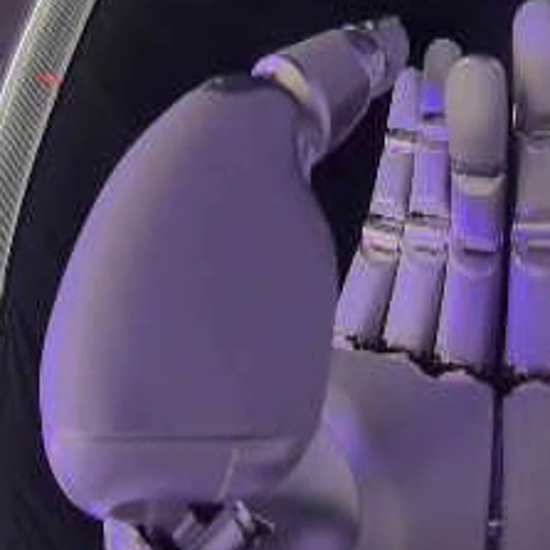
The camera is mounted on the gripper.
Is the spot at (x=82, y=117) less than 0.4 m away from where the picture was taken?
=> No
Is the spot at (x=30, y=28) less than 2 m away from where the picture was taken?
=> Yes
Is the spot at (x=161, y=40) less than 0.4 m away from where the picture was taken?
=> No
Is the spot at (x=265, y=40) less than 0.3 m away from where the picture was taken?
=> No
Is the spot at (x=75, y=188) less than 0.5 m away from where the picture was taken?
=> No
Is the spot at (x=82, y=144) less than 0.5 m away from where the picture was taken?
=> No
